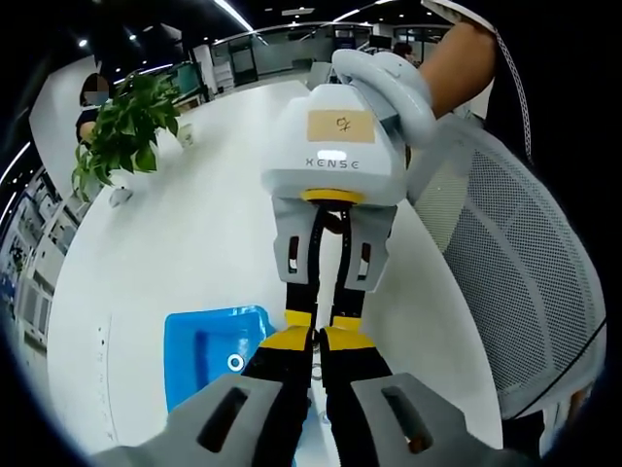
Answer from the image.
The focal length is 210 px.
Tell me the distance from the viewpoint to point (181, 89). Maybe 1.023m.
Quick one: point (146, 218) nearer the lens than point (320, 234)? True or false? false
Depth of point (388, 189) from the viewer? Close to 0.075m.
Check: point (170, 187) nearer than 0.7m to camera? True or false? true
please estimate depth for point (154, 323) It's 0.211m away.
distance camera point (290, 220) Around 0.143m.
What is the direct line distance between point (320, 234) and point (170, 187)? Roughly 0.488m in a straight line.
I'm wondering how far point (290, 220) is from point (154, 323). About 0.268m apart.
